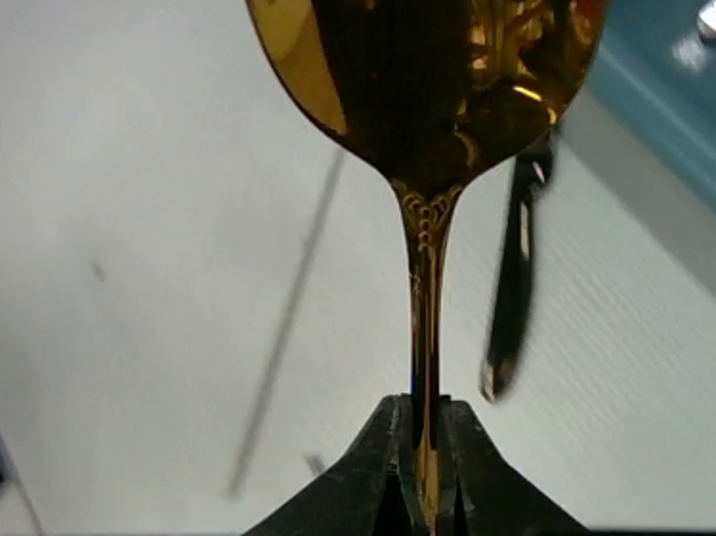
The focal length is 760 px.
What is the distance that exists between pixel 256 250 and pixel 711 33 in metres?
0.255

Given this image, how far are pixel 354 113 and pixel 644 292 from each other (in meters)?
0.243

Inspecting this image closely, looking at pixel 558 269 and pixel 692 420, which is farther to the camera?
pixel 558 269

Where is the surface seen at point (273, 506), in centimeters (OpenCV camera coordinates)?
(-4.4, 12.7, 39.9)

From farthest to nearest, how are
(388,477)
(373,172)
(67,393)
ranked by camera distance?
(67,393) → (373,172) → (388,477)

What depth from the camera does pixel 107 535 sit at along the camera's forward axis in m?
0.461

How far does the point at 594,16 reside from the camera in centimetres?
9.9

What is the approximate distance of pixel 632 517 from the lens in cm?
30.0

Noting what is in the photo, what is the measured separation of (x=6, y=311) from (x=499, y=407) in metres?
0.373

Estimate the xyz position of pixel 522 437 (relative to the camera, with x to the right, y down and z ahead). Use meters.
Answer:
(0.074, 0.077, 0.331)

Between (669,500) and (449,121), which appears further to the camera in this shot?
(669,500)

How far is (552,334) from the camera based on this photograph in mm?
331

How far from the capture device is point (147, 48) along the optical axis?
50.6cm

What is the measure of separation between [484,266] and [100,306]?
265mm

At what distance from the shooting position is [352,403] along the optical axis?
0.382m

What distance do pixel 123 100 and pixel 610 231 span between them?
0.336 meters

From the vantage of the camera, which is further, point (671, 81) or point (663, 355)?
point (663, 355)

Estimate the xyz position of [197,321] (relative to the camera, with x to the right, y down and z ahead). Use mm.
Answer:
(-92, 32, 447)

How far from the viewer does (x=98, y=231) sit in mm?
506

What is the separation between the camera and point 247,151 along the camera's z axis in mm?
446

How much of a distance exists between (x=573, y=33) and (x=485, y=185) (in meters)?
0.263

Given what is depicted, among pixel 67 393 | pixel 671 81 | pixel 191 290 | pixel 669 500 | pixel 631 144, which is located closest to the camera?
pixel 671 81

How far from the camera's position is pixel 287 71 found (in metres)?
0.104
